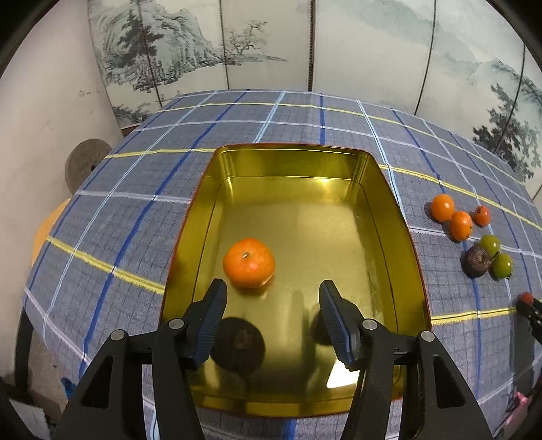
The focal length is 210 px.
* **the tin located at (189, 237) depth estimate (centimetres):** 15.8
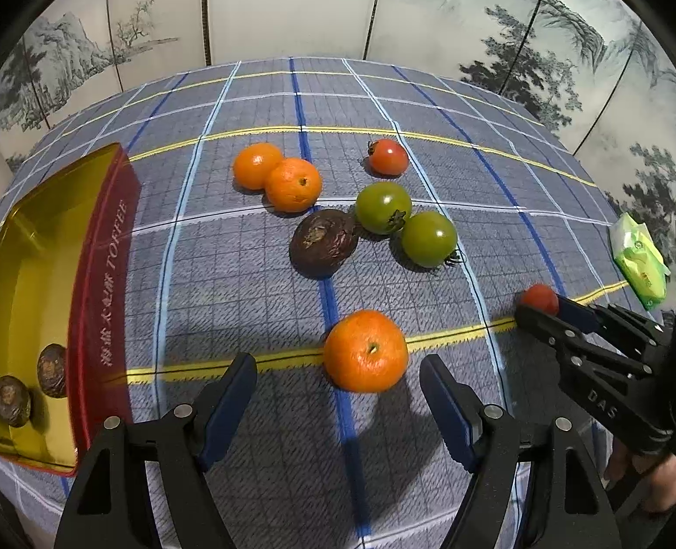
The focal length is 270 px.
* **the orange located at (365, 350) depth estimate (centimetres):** 11.0
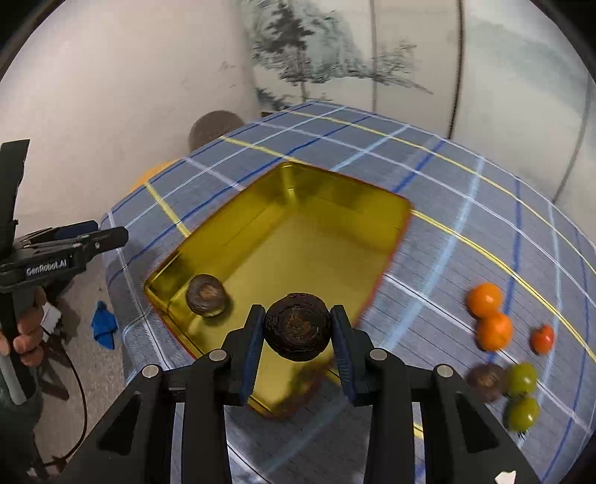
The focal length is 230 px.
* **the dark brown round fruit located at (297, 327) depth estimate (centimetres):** 10.7
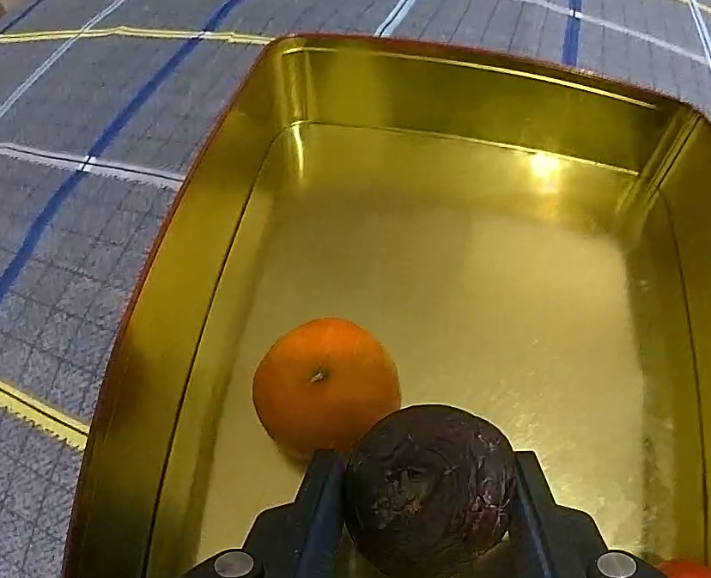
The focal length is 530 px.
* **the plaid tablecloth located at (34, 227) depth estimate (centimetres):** 20.6
